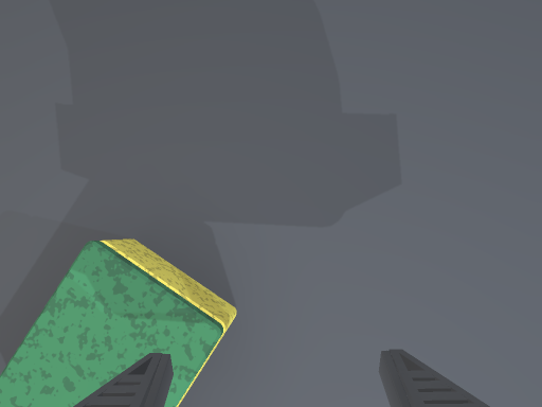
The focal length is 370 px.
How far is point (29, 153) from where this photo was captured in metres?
0.17

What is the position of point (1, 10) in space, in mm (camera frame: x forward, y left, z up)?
(175, 127, 91)

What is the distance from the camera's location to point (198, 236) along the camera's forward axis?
160 millimetres

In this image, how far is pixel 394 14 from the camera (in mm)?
161

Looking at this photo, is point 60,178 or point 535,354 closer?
point 535,354

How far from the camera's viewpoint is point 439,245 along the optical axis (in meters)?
0.15

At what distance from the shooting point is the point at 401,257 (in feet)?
0.50

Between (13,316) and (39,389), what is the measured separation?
0.177 ft

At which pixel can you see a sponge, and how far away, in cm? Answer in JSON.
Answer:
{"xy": [114, 328], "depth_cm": 12.5}

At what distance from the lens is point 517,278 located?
0.15 m

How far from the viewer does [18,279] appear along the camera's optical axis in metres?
0.17

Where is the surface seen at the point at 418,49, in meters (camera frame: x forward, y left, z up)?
(0.159, -0.063, 0.066)

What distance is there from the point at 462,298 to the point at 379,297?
3.3cm

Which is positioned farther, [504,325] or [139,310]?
[504,325]

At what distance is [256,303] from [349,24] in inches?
5.00

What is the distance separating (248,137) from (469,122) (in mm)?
93

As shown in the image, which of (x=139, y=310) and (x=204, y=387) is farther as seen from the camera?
(x=204, y=387)

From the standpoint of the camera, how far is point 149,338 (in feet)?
0.41
